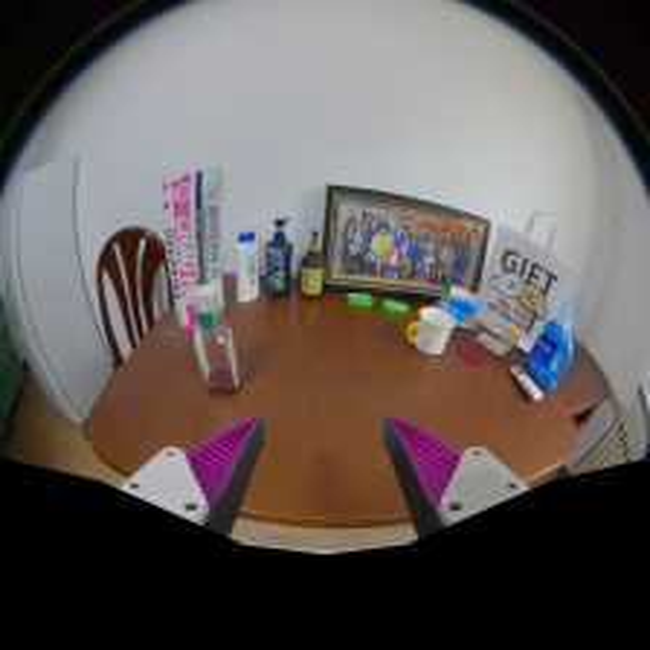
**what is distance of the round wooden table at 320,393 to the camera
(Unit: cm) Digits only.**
43.4

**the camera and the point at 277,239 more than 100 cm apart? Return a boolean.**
False

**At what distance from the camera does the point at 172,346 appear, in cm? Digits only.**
49.7

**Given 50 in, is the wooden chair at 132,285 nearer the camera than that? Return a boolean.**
True

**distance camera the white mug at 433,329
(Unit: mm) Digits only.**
514

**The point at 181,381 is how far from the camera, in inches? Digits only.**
16.4

